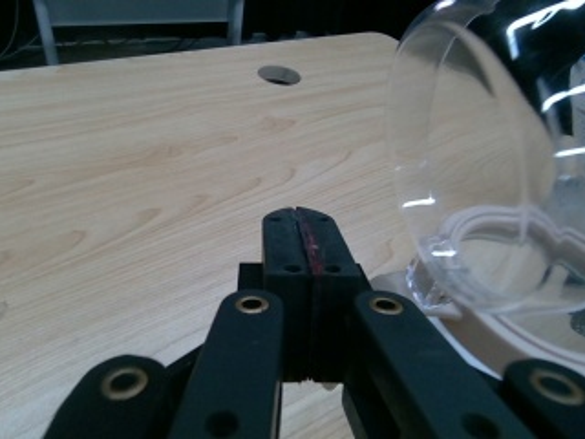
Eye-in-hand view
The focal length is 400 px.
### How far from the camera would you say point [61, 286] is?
20.9 centimeters.

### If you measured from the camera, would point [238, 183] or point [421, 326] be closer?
Point [421, 326].

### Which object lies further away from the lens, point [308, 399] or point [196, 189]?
Point [196, 189].

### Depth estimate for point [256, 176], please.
31.2 centimeters.

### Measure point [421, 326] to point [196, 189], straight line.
24.1 centimeters.

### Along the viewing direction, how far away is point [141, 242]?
24.2 centimeters.

